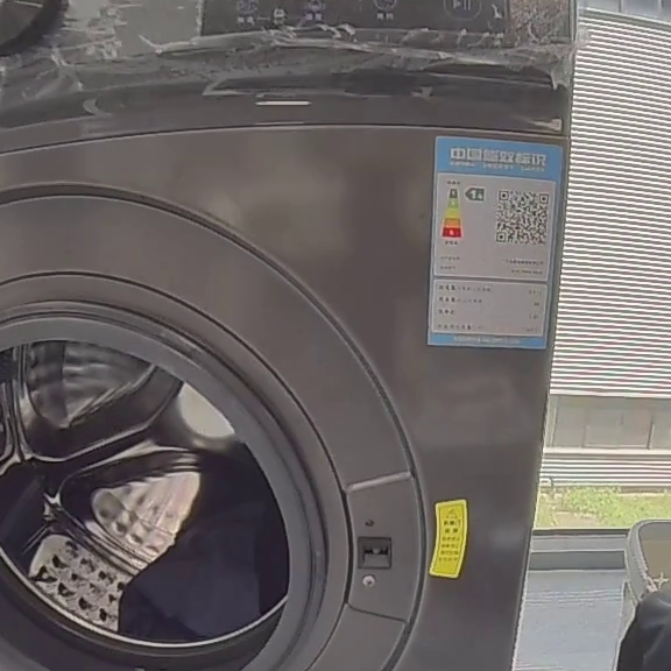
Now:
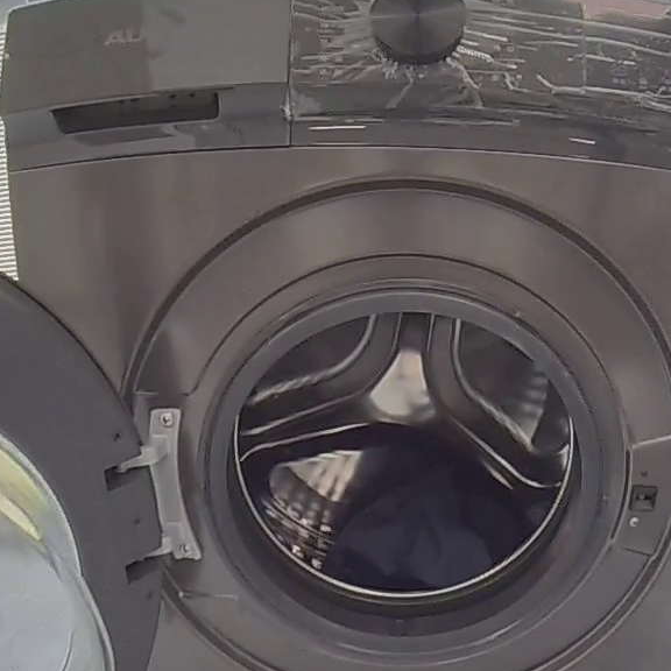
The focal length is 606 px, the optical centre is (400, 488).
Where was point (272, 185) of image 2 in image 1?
out of view
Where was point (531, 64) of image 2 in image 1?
[135, 24]
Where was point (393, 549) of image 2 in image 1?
[173, 592]
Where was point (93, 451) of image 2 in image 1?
out of view
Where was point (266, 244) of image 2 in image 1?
out of view
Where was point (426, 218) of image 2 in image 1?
[55, 229]
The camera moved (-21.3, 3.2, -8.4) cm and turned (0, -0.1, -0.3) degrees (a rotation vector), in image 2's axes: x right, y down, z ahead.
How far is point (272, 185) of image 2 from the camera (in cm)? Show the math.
Same point in image 1: out of view, so can't triangulate
Depth ~ 36.8 cm
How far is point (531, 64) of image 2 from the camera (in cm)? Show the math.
Same point in image 1: (135, 24)
Lens distortion: too large to triangulate
Depth ~ 32.9 cm
